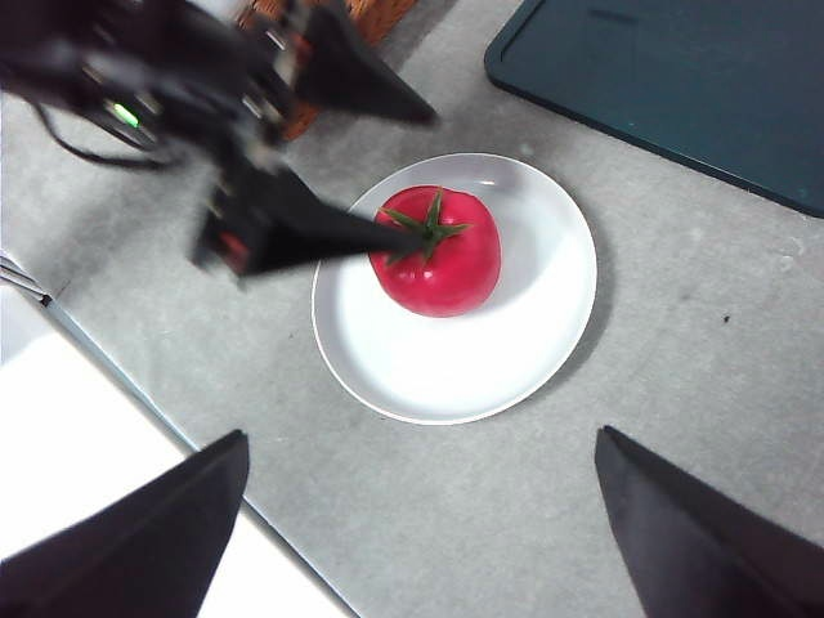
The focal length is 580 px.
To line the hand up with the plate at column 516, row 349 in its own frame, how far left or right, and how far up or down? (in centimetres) 5.7 cm right, then 7.9 cm down
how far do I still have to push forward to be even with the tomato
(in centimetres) 20.2 cm
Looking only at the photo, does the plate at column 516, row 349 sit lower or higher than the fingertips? higher
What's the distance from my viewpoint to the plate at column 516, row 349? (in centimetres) 35.2 cm
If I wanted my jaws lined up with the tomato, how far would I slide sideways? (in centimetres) 0.9 cm right
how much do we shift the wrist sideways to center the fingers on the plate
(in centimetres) 5.7 cm right
